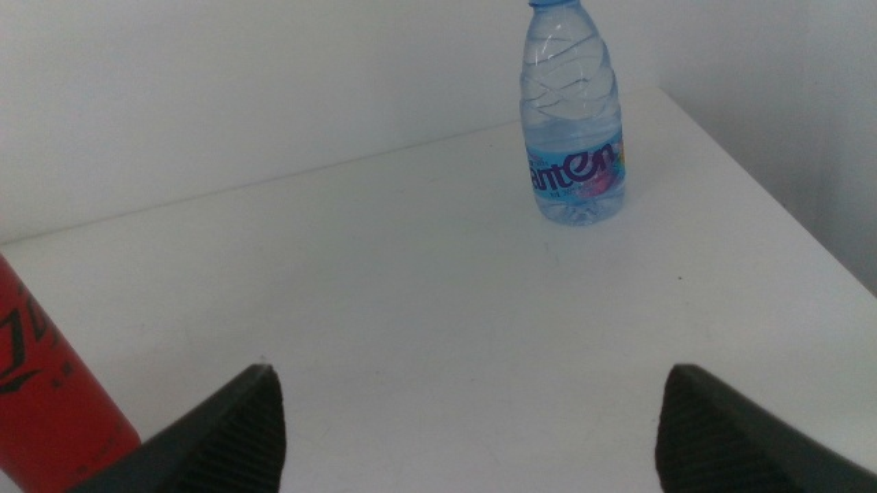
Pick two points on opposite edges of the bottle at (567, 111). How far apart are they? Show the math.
True size: about 6.5 cm
Edge pixels: (520, 115), (620, 107)
Size in pixels = sqrt((620 - 520)^2 + (115 - 107)^2) = 100 px
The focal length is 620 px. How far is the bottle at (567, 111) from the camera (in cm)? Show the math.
Distance = focal length * true size / size in pixels = 620 * 6.5 / 100 = 40.3 cm
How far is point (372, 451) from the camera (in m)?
0.31
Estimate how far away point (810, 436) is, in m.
0.26
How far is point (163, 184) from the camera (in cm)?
63.0
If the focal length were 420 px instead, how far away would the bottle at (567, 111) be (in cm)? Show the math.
Distance = focal length * true size / size in pixels = 420 * 6.5 / 100 = 27.3 cm
